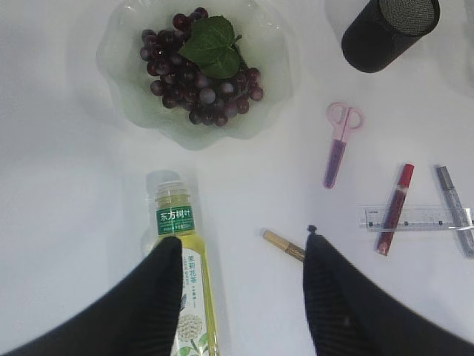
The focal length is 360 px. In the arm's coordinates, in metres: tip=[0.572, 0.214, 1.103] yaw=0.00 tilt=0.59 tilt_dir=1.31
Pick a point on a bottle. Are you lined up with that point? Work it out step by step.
Bottle: pixel (196, 335)
Spot straight below the gripper: (195, 245)
Gap right in the image ≈ 0.003 m
Gap up in the image ≈ -0.088 m
Image right, in the arm's axes = (cos(yaw), sin(yaw)) = (cos(0.00), sin(0.00)) = (1.000, 0.000)
Image up, in the arm's axes = (-sin(yaw), cos(yaw)) = (0.000, 1.000)
Move = gap right × image right + gap up × image up = 0.003 × (1.000, 0.000) + (-0.088) × (0.000, 1.000) = (0.003, -0.088) m
Target = tip + move = (0.572, 0.214) + (0.003, -0.088) = (0.575, 0.126) m
Distance to move = √(0.003² + (-0.088)²) = 0.088 m
Lined up (within 0.02 m)? 0.088 ≥ 0.02, so no
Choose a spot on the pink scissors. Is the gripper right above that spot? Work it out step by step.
Pink scissors: pixel (346, 119)
Spot straight below the gripper: (195, 245)
Gap right in the image ≈ 0.207 m
Gap up in the image ≈ 0.175 m
Image right, in the arm's axes = (cos(yaw), sin(yaw)) = (cos(0.00), sin(0.00)) = (1.000, 0.000)
Image up, in the arm's axes = (-sin(yaw), cos(yaw)) = (0.000, 1.000)
Move = gap right × image right + gap up × image up = 0.207 × (1.000, 0.000) + 0.175 × (0.000, 1.000) = (0.207, 0.175) m
Target = tip + move = (0.572, 0.214) + (0.207, 0.175) = (0.779, 0.389) m
Distance to move = √(0.207² + 0.175²) = 0.271 m
Lined up (within 0.02 m)? 0.271 ≥ 0.02, so no
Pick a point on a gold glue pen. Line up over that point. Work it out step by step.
Gold glue pen: pixel (295, 251)
Spot straight below the gripper: (195, 245)
Gap right in the image ≈ 0.126 m
Gap up in the image ≈ -0.007 m
Image right, in the arm's axes = (cos(yaw), sin(yaw)) = (cos(0.00), sin(0.00)) = (1.000, 0.000)
Image up, in the arm's axes = (-sin(yaw), cos(yaw)) = (0.000, 1.000)
Move = gap right × image right + gap up × image up = 0.126 × (1.000, 0.000) + (-0.007) × (0.000, 1.000) = (0.126, -0.007) m
Target = tip + move = (0.572, 0.214) + (0.126, -0.007) = (0.698, 0.207) m
Distance to move = √(0.126² + (-0.007)²) = 0.126 m
Lined up before the move (within 0.02 m)? 0.126 ≥ 0.02, so no
